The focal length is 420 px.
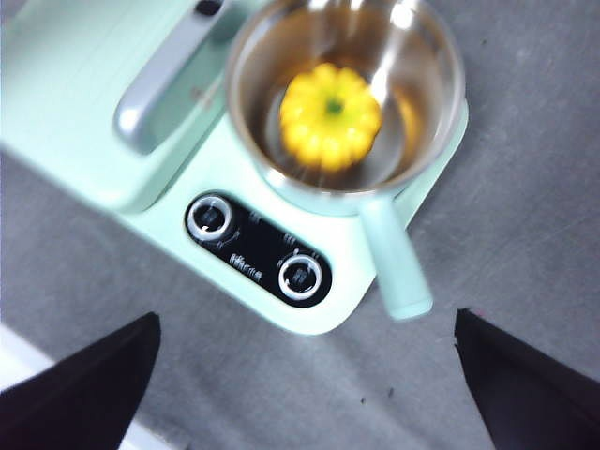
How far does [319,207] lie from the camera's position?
1.059 ft

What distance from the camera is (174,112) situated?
324 mm

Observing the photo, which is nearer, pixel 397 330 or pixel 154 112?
pixel 154 112

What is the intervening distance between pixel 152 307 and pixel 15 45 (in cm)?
24.6

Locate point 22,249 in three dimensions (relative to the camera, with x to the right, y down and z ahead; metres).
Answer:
(-0.268, 0.025, 0.401)

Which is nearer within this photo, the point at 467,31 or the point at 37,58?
the point at 37,58

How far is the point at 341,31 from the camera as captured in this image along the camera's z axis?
300 mm

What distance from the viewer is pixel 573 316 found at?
0.393 m

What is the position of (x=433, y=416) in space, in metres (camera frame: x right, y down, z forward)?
(0.112, 0.171, 0.377)

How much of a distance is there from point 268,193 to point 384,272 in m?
0.122

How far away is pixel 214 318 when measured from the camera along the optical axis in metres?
0.391

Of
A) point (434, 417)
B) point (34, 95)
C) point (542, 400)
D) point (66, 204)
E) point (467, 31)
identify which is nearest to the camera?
point (542, 400)

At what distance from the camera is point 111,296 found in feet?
1.290

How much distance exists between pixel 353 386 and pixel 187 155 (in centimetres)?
25.0

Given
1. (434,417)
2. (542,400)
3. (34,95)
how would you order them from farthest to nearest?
1. (434,417)
2. (34,95)
3. (542,400)

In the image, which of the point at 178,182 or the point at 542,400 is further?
the point at 178,182

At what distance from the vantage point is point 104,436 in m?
0.096

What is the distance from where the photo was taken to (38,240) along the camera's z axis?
0.402 metres

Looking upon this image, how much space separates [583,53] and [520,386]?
0.468 m

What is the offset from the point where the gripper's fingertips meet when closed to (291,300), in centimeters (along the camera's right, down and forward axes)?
(-1.4, 3.2, 21.5)

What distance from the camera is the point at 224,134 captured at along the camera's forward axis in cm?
36.3

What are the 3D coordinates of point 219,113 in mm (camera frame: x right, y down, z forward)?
(-75, -95, 364)

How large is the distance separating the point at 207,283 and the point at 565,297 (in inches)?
13.15

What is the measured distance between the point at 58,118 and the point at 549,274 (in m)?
0.445

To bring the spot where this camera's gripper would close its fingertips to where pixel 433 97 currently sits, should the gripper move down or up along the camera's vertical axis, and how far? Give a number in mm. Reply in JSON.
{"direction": "up", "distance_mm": 116}

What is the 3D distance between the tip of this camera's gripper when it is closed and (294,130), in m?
0.209

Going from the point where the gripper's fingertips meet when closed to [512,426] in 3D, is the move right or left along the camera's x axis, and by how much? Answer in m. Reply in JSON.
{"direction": "right", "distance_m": 0.045}
